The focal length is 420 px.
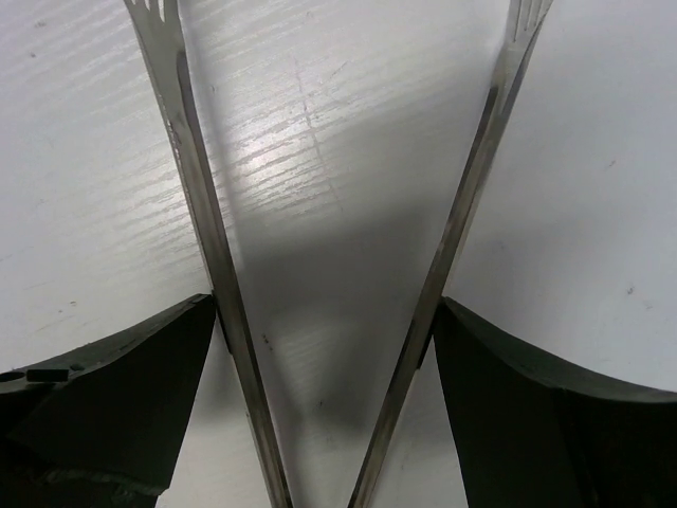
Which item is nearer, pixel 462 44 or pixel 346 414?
pixel 462 44

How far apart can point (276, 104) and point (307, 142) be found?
16 millimetres

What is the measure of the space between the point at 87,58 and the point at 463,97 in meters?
0.122

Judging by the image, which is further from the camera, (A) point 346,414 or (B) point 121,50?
(A) point 346,414

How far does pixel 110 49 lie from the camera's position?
0.432 feet

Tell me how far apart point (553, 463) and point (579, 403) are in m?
0.014

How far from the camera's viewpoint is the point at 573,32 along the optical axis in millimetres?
128

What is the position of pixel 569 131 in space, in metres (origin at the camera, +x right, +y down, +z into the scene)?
(0.076, -0.042, 0.135)

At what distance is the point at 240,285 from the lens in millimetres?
149

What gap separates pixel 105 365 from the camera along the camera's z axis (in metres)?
0.084

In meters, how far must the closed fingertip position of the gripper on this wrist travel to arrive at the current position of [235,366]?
0.041

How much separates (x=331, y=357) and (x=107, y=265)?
0.289 ft

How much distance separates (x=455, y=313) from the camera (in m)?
0.124

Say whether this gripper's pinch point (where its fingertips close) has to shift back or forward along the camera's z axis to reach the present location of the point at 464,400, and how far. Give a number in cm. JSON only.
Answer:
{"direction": "back", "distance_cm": 3.6}

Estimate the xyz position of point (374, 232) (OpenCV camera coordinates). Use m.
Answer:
(0.013, -0.010, 0.144)

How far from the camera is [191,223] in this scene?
14.4 cm

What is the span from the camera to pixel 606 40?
0.129m

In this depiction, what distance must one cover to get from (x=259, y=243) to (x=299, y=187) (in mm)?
24

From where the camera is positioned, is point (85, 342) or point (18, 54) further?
point (85, 342)

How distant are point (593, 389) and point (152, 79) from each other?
0.146 meters

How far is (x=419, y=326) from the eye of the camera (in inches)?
5.96

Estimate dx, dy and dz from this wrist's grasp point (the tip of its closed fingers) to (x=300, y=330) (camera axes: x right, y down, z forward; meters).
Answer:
(-0.008, 0.009, 0.003)

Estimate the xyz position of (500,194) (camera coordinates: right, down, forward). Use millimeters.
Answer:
(55, -22, 140)

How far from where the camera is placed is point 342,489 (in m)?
0.168

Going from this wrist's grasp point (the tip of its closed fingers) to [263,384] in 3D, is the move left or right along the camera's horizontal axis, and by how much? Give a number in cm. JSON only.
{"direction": "left", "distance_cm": 2.2}
